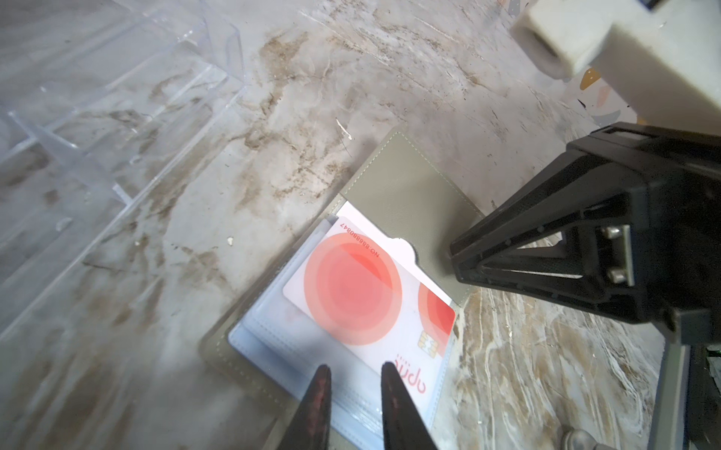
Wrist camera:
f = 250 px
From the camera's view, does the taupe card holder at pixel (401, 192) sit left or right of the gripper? right
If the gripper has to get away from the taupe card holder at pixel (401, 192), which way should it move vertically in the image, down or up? down
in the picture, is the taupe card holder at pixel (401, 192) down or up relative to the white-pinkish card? up
